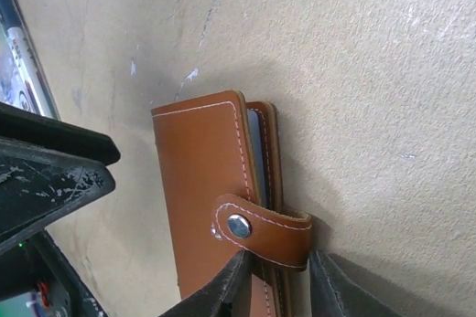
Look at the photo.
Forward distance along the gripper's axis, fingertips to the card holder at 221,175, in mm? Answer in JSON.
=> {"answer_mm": 26}
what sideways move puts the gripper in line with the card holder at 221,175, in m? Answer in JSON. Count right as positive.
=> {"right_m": -0.02}
